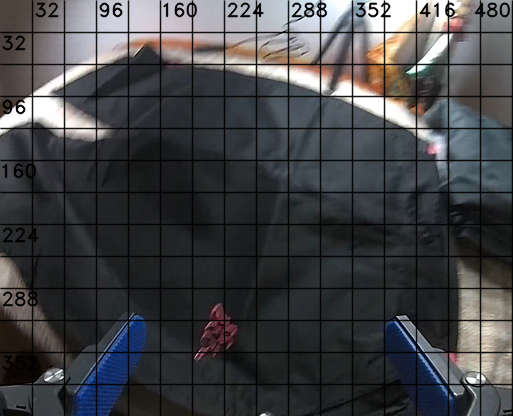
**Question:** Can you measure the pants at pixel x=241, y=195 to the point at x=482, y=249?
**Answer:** 11.2 inches

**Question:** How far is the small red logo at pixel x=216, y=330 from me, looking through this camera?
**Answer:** 7.4 inches

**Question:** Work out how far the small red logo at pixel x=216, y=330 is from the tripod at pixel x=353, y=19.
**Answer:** 20.0 inches

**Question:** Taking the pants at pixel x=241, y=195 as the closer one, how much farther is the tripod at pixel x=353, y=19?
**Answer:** 6.2 inches

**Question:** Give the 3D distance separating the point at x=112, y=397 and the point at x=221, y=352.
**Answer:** 4.5 inches

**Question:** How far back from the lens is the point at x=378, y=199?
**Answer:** 11.4 inches

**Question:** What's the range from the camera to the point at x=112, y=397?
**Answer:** 2.8 inches

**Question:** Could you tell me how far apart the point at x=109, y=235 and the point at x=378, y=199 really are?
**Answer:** 10.4 inches

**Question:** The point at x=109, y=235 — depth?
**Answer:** 9.1 inches

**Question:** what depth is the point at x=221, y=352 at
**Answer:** 7.0 inches

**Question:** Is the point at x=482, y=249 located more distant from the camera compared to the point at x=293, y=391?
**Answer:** Yes

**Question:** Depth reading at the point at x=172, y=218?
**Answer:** 9.5 inches

